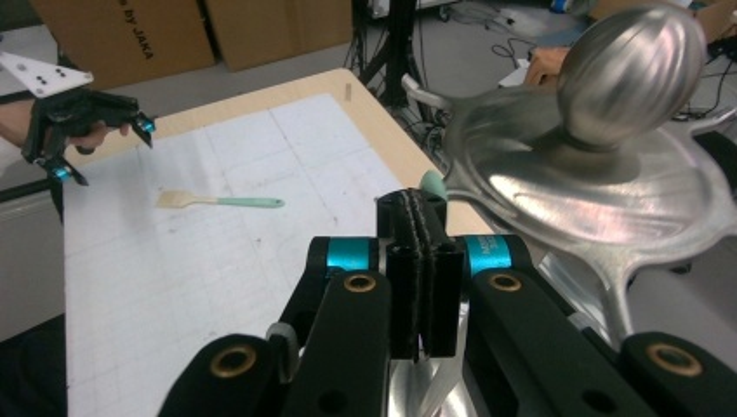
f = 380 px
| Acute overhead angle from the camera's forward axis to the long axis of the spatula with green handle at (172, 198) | 89 deg |
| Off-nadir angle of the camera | 39 deg |
